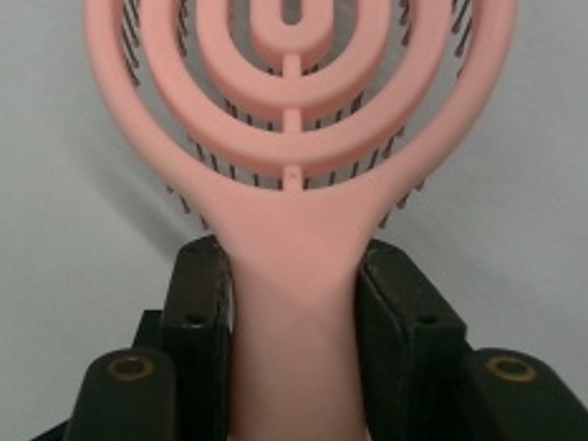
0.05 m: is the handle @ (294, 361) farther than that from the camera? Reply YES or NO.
YES.
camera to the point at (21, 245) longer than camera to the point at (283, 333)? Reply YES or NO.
YES.
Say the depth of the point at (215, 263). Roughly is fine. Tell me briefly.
Maybe 0.08 m.
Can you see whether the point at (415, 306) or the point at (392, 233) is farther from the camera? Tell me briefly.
The point at (392, 233).
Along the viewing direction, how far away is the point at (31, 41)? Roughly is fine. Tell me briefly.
The depth is 0.14 m.
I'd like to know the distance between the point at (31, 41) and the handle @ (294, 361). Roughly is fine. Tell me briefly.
Somewhere around 0.11 m.
